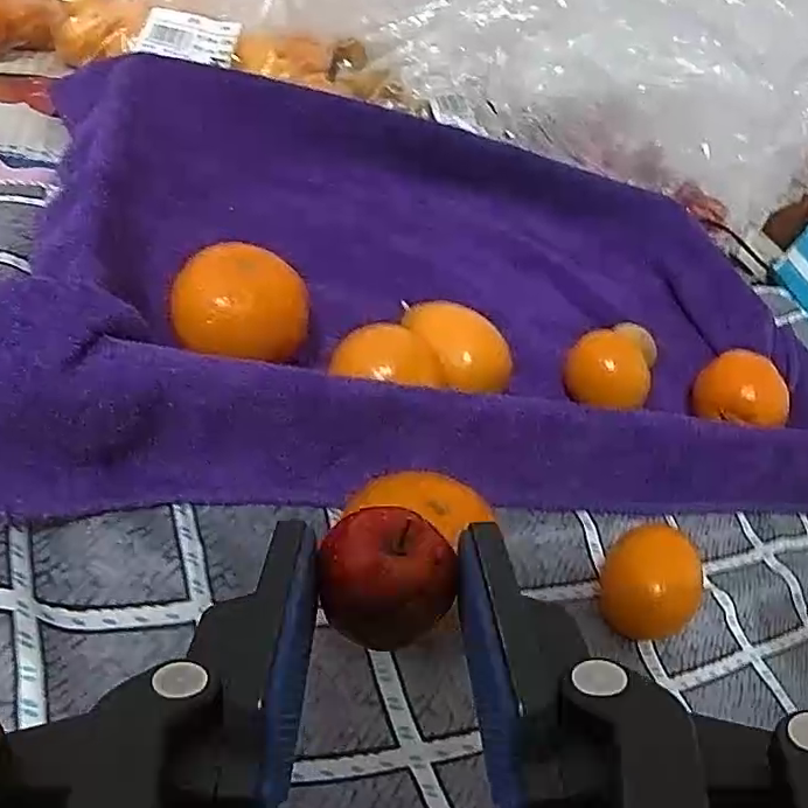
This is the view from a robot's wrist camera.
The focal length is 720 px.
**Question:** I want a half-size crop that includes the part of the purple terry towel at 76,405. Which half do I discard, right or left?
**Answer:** Right

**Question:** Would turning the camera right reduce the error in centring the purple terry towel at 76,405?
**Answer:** No

